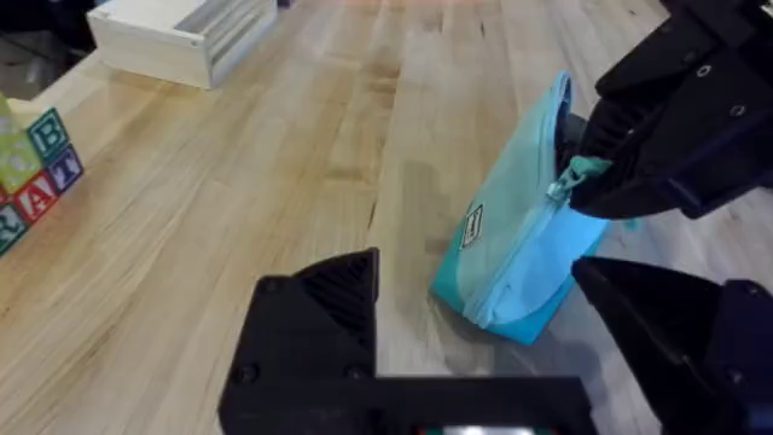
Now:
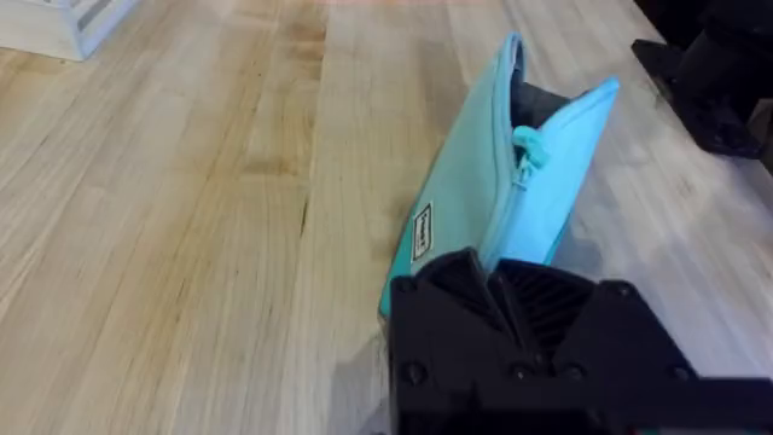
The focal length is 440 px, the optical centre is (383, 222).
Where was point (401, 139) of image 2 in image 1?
[458, 159]
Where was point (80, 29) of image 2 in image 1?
[212, 65]
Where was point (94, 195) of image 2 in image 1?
[215, 187]
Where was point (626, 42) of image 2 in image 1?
hidden
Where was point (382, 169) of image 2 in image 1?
[439, 182]
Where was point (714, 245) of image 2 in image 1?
[756, 270]
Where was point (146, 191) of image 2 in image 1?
[252, 187]
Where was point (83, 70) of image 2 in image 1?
[211, 96]
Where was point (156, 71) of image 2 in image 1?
[263, 99]
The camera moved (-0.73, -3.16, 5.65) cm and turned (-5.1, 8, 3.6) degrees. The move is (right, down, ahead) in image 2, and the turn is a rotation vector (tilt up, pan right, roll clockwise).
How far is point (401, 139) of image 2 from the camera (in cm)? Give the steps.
In image 1: (458, 159)
Lens distortion: small
With the camera's turn undone = (458, 159) rotated by (5.1, -8, -3.6) degrees = (391, 117)
Disparity in y = 117 - 139 = -22 px
Pixels from centre = 117 - 222 = -105 px
Depth = (focal length × move down - pixels from centre × move ahead) / disparity = (440 × (-3.16) - (-105) × 5.65) / (-22) = (-1390.4 - (-593.25)) / (-22) = -797.15 / (-22) = 36.2 cm
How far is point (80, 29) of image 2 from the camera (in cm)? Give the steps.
In image 1: (212, 65)
Lens distortion: small
With the camera's turn undone = (212, 65) rotated by (5.1, -8, -3.6) degrees = (116, 21)
Disparity in x = 116 - 80 = 36 px
Pixels from centre = 116 - 383 = -267 px
Depth = (focal length × move right - pixels from centre × move ahead) / disparity = (440 × (-0.73) - (-267) × 5.65) / 36 = (-321.2 - (-1508.55)) / 36 = 1187.35 / 36 = 33.0 cm
